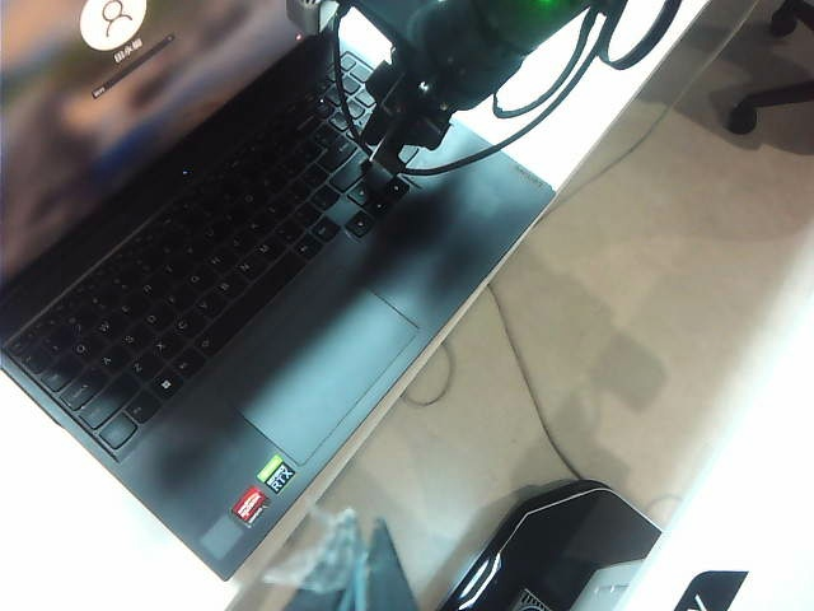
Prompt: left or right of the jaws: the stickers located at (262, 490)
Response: left

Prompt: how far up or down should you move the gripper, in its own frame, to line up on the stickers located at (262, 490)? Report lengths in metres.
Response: down 0.194 m

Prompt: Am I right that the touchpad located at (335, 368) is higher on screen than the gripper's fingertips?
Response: yes

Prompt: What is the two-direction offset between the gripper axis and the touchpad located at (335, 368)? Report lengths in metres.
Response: left 0.049 m, down 0.146 m

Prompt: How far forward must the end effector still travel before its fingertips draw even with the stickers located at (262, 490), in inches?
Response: 7.6 in

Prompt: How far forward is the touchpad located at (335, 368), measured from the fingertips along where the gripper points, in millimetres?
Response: 256 mm

